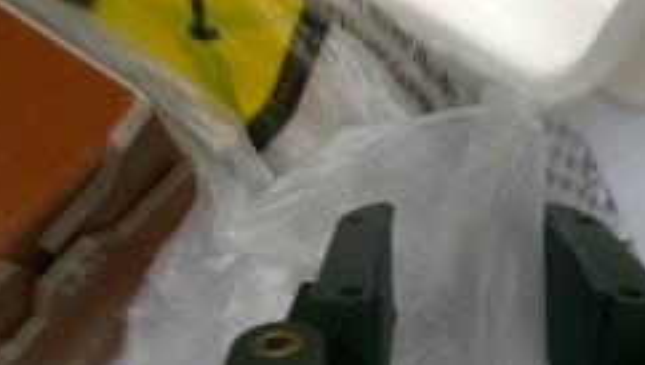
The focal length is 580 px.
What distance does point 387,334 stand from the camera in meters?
0.082

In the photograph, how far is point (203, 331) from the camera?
10.7cm

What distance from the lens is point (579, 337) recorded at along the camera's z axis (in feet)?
0.248

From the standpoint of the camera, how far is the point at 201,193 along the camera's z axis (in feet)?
0.438

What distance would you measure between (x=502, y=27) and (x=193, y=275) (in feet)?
0.337

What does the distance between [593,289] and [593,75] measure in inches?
2.06

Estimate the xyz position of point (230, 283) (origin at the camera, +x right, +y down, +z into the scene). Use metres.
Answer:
(-0.017, 0.019, 0.110)

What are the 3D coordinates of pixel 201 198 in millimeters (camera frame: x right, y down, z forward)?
(-26, 4, 133)

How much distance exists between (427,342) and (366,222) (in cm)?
2.4

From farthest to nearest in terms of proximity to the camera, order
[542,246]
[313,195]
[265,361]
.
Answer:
[313,195], [542,246], [265,361]

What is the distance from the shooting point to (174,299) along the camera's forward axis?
0.363 feet

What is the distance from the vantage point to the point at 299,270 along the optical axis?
4.27 inches

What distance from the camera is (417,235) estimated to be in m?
0.110

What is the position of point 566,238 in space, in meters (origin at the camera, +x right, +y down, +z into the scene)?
(0.037, 0.008, 0.084)

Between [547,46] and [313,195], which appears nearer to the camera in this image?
[313,195]

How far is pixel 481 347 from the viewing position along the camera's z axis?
95 millimetres

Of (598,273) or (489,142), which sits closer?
(598,273)

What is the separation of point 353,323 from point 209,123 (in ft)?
0.258

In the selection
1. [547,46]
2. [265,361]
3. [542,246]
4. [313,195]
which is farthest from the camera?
[547,46]

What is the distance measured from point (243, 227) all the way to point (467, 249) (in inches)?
1.74

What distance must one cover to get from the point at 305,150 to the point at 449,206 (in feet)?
0.121

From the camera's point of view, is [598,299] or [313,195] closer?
[598,299]

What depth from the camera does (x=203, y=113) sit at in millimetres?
139
